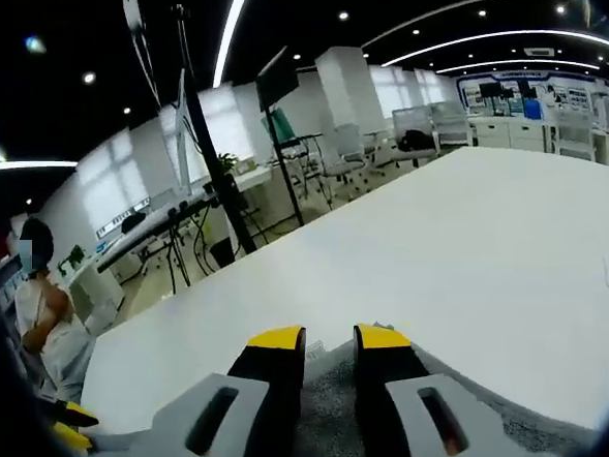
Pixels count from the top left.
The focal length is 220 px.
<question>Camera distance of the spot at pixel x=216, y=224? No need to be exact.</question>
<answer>229 cm</answer>
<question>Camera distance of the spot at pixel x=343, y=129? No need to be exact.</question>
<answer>297 cm</answer>
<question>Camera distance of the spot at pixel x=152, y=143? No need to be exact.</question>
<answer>343 cm</answer>
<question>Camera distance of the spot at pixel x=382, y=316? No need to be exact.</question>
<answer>16 cm</answer>
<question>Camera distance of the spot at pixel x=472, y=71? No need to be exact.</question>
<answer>356 cm</answer>
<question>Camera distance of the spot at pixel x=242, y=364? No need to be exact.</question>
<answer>7 cm</answer>
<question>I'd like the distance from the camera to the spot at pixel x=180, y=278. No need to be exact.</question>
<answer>247 cm</answer>
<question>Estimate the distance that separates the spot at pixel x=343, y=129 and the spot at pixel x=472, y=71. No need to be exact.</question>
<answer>512 cm</answer>
